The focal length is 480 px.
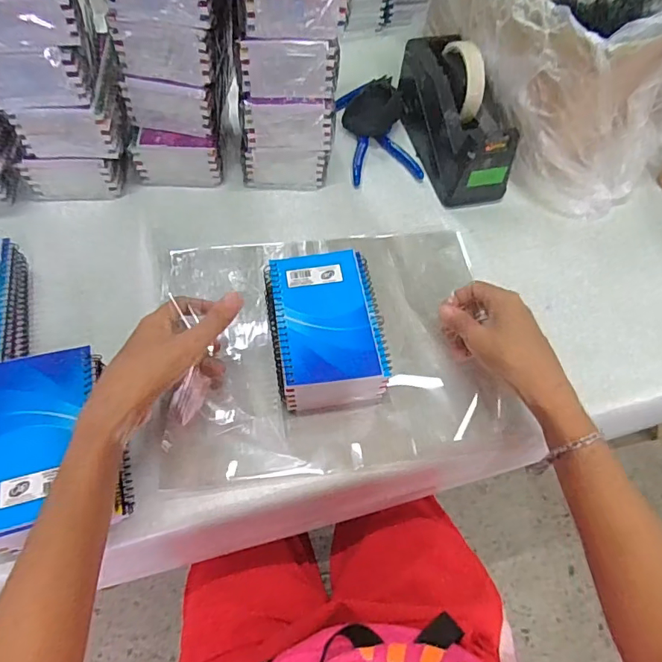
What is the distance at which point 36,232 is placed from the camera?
519 millimetres

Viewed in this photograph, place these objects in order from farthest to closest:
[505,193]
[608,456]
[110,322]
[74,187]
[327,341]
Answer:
[505,193] → [74,187] → [110,322] → [327,341] → [608,456]

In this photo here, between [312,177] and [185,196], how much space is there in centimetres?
14.6

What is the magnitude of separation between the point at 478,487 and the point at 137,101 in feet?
3.55

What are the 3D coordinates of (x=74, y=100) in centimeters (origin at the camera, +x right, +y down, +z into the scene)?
(-23.7, -21.4, 44.7)

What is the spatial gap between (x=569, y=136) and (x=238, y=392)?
17.64 inches

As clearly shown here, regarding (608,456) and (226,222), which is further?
(226,222)

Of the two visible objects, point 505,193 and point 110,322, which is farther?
point 505,193

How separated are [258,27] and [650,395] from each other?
495 mm

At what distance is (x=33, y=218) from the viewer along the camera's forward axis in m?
0.53

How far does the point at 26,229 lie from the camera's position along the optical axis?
519mm

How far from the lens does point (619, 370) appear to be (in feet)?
1.55

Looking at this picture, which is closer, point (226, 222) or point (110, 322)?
point (110, 322)

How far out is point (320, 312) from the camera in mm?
427

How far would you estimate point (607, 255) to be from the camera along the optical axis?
1.785ft

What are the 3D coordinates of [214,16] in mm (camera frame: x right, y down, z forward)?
(-104, -280, 428)

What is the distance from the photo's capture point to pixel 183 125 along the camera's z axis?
1.685 ft

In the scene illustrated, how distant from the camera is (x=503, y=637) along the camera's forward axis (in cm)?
50.5

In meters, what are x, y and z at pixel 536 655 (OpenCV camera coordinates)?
(0.425, 0.671, 0.996)

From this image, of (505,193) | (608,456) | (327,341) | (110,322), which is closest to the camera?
(608,456)

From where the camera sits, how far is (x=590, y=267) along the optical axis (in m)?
0.54

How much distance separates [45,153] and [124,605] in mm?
950

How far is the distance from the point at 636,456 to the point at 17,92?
1.38m
